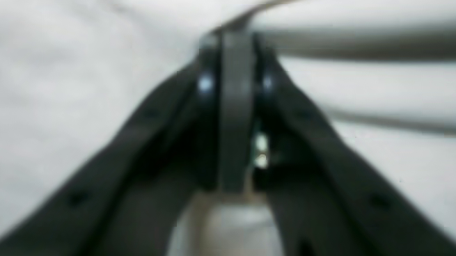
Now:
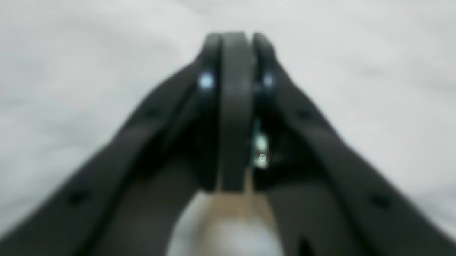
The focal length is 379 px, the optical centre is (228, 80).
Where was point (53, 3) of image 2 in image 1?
out of view
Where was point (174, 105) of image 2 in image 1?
on the gripper
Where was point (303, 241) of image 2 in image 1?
on the gripper
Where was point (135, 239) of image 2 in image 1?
on the gripper
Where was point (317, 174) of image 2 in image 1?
on the gripper
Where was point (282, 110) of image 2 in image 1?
on the gripper
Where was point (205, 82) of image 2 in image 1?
on the gripper
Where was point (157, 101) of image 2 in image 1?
on the gripper
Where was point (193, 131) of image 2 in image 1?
on the gripper
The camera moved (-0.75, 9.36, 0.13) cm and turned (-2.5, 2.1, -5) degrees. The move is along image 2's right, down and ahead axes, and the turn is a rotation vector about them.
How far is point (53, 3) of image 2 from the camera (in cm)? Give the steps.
Same point in image 1: out of view, so can't triangulate
Depth ≈ 13.7 cm
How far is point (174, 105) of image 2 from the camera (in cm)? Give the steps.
Same point in image 1: it moves with the camera, so can't triangulate
Depth ≈ 9.0 cm
